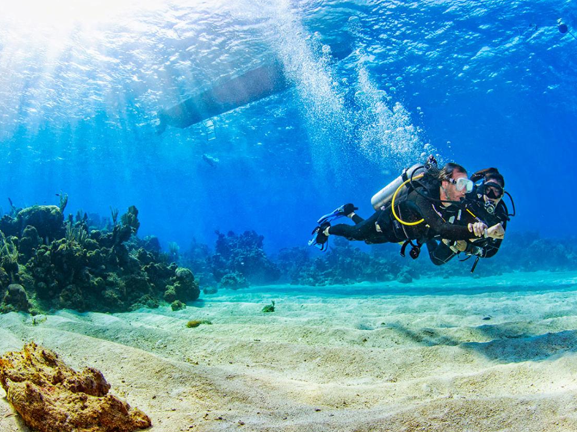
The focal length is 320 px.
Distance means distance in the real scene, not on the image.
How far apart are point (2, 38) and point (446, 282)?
85.4 feet

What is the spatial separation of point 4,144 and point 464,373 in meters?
44.9

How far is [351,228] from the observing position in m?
6.71

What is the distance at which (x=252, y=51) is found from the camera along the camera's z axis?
18406mm

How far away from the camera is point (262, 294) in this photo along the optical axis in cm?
1253

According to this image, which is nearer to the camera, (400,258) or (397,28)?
(397,28)

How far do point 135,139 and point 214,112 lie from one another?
1510cm

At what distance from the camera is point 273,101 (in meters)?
26.2

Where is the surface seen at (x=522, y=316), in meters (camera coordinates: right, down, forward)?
(4.30, 1.85, 5.97)

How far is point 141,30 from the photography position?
55.1 ft

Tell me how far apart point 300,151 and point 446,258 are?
37750 millimetres

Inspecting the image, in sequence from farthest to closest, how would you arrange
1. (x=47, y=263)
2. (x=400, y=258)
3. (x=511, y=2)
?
(x=400, y=258) > (x=511, y=2) > (x=47, y=263)

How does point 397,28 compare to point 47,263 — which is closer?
point 47,263

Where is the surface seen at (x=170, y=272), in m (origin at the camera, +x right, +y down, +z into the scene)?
(-3.44, 1.64, 9.45)

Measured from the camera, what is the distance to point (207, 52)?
18.5 metres

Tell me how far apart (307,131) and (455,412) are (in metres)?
33.8

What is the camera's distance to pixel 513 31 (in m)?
19.3

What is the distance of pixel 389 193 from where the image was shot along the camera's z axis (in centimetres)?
574

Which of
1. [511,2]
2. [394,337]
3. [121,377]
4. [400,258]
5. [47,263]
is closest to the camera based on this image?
[121,377]

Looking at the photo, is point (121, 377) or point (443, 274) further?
point (443, 274)

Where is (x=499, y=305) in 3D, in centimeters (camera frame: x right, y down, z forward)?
(466, 197, 715)

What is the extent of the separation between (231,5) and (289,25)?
3.13 metres

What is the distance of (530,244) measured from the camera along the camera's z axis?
25.5 m
